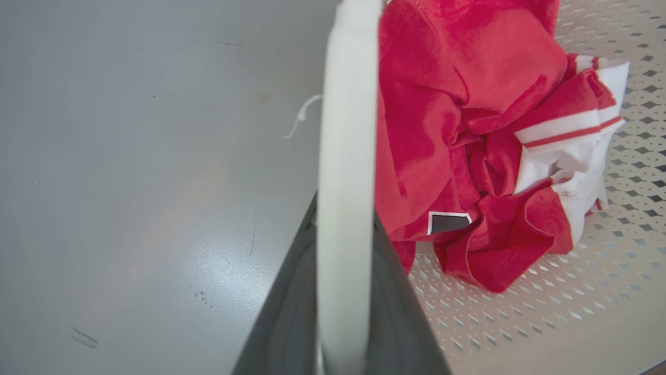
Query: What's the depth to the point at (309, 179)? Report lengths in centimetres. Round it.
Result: I'd say 22 cm.
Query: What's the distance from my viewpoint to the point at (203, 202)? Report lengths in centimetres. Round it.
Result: The depth is 20 cm.
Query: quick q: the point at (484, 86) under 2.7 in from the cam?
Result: No.
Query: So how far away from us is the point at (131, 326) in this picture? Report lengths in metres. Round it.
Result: 0.20 m or so.
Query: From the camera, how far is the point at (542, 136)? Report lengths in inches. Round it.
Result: Looks like 6 in.
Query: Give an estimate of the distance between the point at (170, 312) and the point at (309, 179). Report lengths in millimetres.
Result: They're about 162 mm apart.
